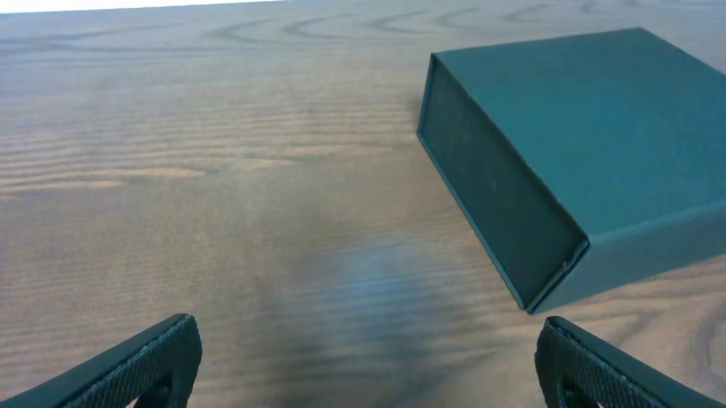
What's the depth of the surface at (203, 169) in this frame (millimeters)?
The depth is 303mm.
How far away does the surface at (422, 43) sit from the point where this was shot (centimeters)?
The depth is 46.0cm.
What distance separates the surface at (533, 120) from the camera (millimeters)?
Its depth is about 221mm.
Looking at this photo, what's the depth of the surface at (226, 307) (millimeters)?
It's 227mm away.
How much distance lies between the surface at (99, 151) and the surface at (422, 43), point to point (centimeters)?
About 36.9cm, straight-line.
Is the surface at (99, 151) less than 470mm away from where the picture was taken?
Yes
